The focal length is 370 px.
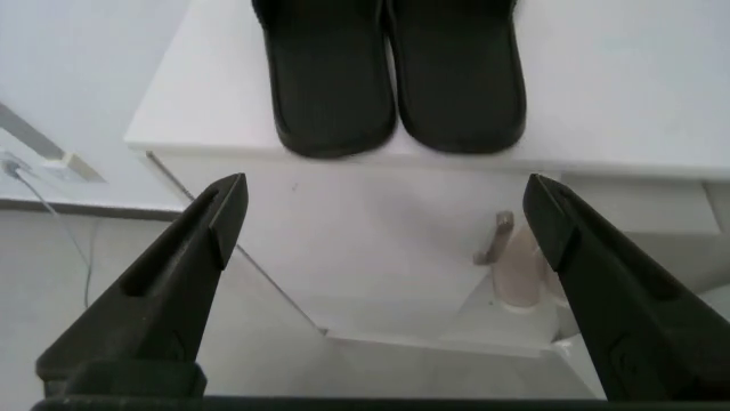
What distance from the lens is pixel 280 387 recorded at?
2.657ft

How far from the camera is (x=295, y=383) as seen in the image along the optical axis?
80.8 centimetres

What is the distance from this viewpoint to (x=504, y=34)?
272 millimetres

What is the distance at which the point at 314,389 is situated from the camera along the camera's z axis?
80.4 centimetres

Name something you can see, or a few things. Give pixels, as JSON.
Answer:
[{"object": "black slippers", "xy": [337, 79]}]
